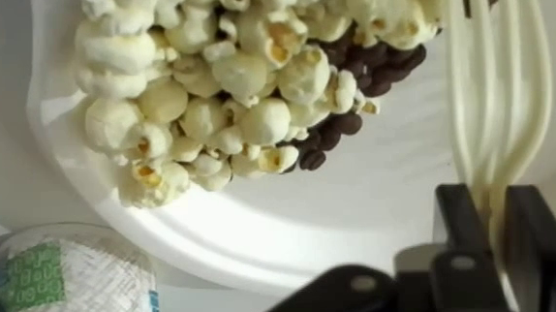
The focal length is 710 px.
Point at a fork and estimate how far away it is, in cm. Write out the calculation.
Position in the image: (498, 64)
Opposite edges: (450, 110), (551, 106)
Size in the image = √((551 - 450)² + (110 - 106)²) = 101 px
Physical size ≈ 2.4 cm
Distance from the camera = focal length · physical size / size in the image = 710 · 2.4 / 101 = 16.9 cm
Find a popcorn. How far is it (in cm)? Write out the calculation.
Position in the image: (265, 119)
Opposite edges: (241, 128), (288, 117)
Size in the image = √((288 - 241)² + (128 - 117)²) = 48 px
Physical size ≈ 1.4 cm
Distance from the camera = focal length · physical size / size in the image = 710 · 1.4 / 48 = 20.7 cm
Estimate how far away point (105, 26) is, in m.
0.163
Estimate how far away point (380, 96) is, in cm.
23.2
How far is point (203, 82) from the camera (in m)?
0.194
